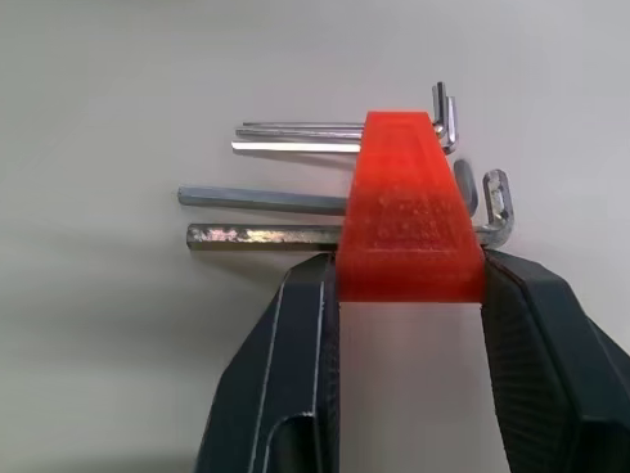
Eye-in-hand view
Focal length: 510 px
[request] Range to the hex key holder located at column 410, row 210?
[reply] around 9.8 cm
[request] Range to the point at column 262, row 206?
[reply] around 10.6 cm
[request] Range to the point at column 237, row 300?
[reply] around 9.5 cm
[request] Range to the point at column 548, row 462?
[reply] around 6.2 cm
[request] Range to the point at column 565, row 347?
[reply] around 6.4 cm
[request] Range to the point at column 513, row 468?
[reply] around 7.1 cm
